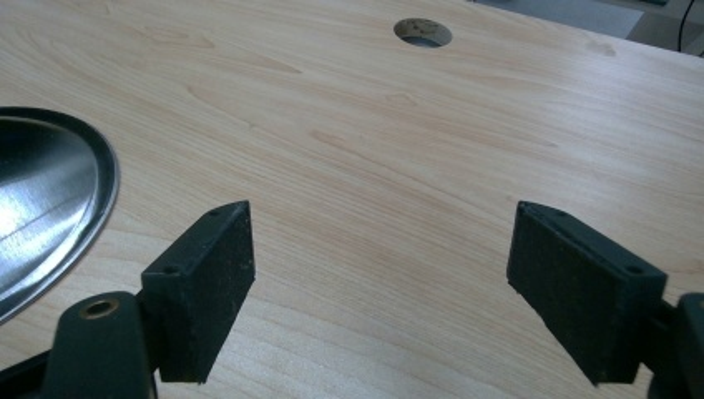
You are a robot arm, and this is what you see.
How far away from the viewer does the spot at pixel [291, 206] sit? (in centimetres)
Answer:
18.2
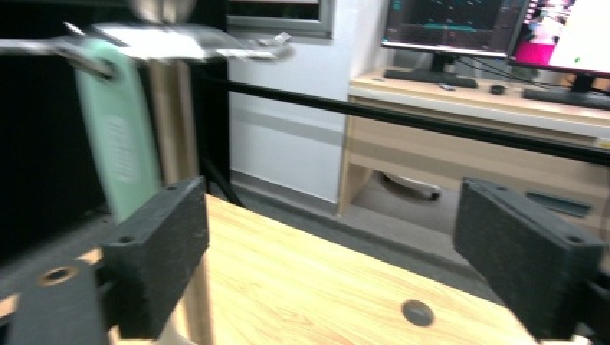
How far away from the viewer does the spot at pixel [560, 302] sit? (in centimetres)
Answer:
6.4
